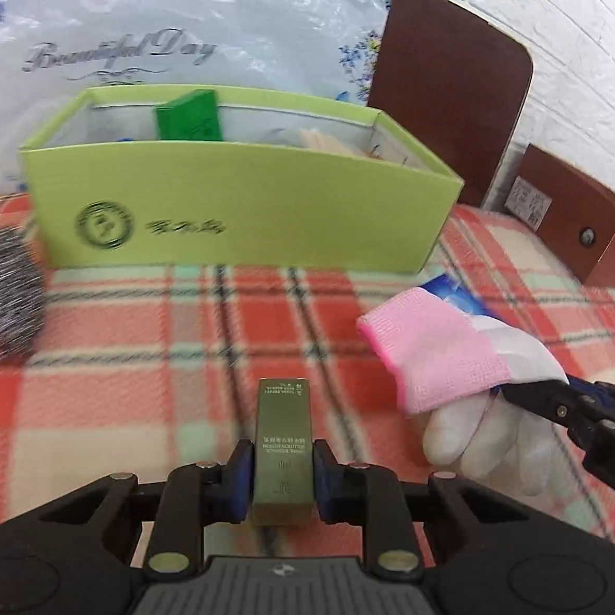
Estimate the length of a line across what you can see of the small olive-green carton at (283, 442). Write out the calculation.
Physical size ≈ 5.7 cm
Endpoints: (282, 526), (284, 378)
Apparent size = √((284 - 282)² + (526 - 378)²) = 148 px
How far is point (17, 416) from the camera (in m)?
0.157
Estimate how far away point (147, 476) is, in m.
0.155
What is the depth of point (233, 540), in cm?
14.3
